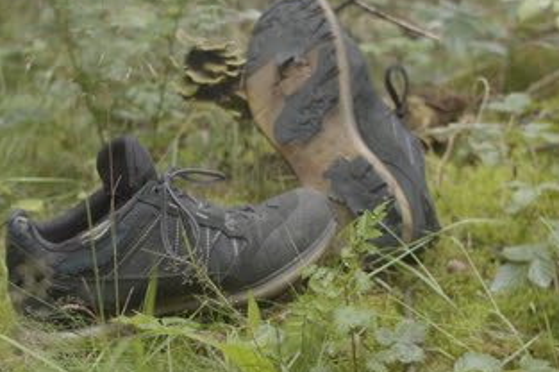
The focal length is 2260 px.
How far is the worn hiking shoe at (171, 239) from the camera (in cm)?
174.8
